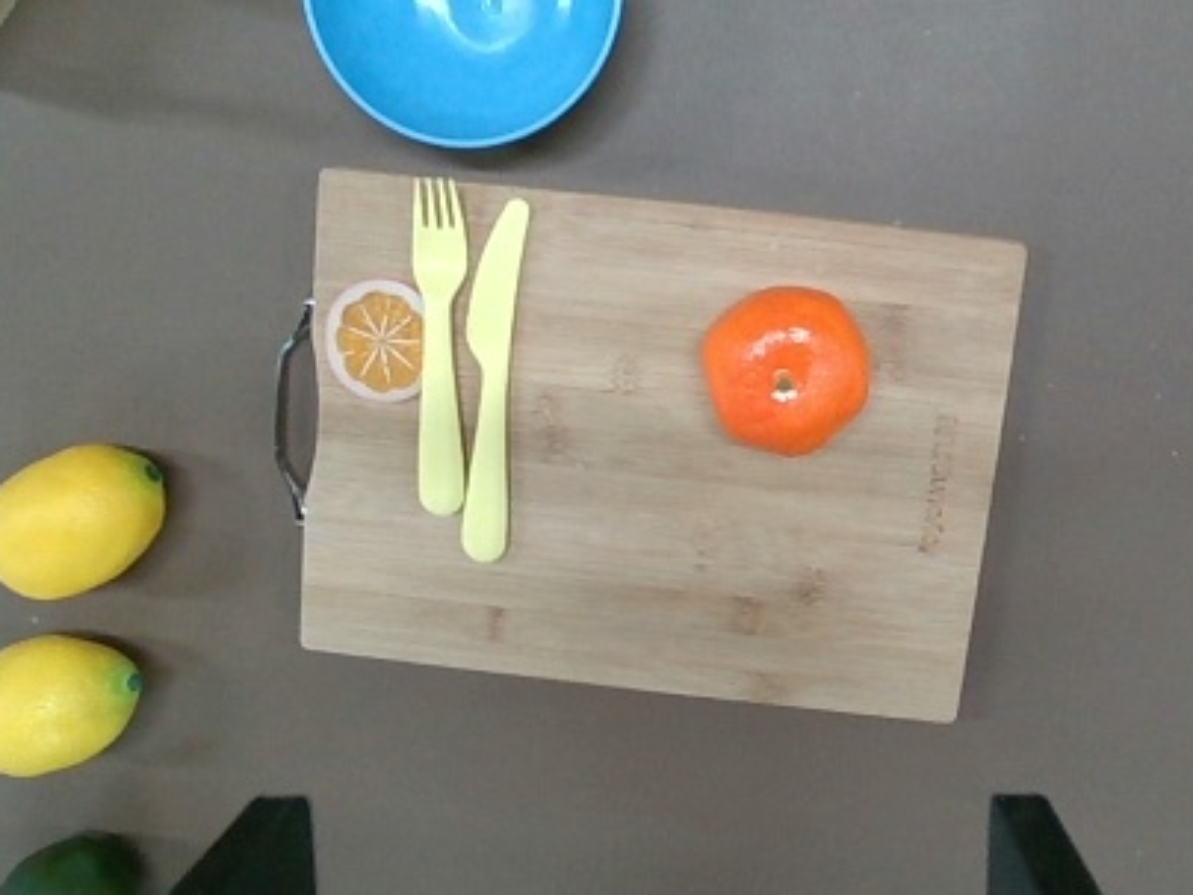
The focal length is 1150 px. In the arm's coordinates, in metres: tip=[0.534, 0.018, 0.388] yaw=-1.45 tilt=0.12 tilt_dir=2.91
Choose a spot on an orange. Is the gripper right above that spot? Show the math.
Orange: pixel (786, 358)
Spot straight below the gripper: (734, 380)
Gap right in the picture ≈ 0.022 m
Gap up in the picture ≈ 0.009 m
Picture right, in the arm's axes = (cos(yaw), sin(yaw)) = (cos(-1.45), sin(-1.45)) = (0.121, -0.993)
Picture up, in the arm's axes = (-sin(yaw), cos(yaw)) = (0.993, 0.121)
Move = gap right * picture right + gap up * picture up = 0.022 * (0.121, -0.993) + 0.009 * (0.993, 0.121) = (0.012, -0.021) m
New position = tip + move = (0.534, 0.018) + (0.012, -0.021) = (0.546, -0.003) m
Distance to move = sqrt(0.012^2 + (-0.021)^2) = 0.024 m
Lined up (within 0.02 m)? 0.024 >= 0.02, so no
